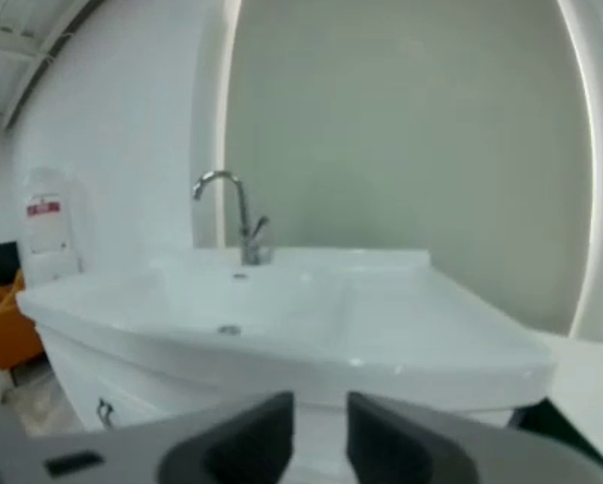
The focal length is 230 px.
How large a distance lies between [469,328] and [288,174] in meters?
0.762

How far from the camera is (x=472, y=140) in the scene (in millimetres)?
634

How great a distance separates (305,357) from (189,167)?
2.626 feet

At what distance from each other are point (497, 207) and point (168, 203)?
117.8 cm

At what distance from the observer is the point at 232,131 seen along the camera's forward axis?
888 millimetres

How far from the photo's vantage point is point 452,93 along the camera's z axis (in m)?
0.635

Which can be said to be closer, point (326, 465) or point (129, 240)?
point (326, 465)

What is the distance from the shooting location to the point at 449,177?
670 millimetres

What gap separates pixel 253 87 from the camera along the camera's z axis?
0.844 meters

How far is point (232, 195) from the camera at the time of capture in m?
0.911

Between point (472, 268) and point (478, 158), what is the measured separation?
0.385 m

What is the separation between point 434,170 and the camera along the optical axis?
68.3cm

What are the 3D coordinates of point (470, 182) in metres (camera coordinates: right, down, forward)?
(0.560, -0.224, 0.649)

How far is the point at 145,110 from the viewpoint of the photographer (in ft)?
2.661

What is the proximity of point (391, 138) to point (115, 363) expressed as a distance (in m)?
0.923

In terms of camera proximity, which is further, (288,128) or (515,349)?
(288,128)

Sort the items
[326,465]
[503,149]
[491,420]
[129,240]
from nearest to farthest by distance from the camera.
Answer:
[491,420], [326,465], [503,149], [129,240]

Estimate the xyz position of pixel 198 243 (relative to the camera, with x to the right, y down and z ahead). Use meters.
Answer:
(-0.378, -0.002, 0.799)

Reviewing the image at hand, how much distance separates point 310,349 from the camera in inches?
6.92

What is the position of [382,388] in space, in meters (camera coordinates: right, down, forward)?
(0.066, 0.118, 0.151)

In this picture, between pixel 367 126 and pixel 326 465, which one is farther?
pixel 367 126

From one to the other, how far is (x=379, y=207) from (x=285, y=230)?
0.351 metres

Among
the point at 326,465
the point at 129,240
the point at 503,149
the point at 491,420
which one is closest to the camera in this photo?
the point at 491,420
